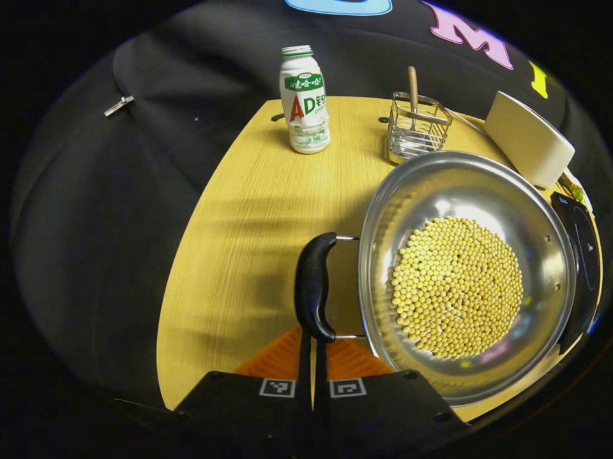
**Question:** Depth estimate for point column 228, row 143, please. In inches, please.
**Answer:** 24.6 inches

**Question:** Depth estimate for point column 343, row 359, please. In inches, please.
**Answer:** 3.5 inches

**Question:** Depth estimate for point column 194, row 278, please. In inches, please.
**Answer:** 7.8 inches

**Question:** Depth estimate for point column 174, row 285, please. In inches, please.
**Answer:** 7.7 inches

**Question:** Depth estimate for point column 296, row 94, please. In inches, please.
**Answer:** 7.7 inches

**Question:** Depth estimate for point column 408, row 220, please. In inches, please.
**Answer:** 7.4 inches

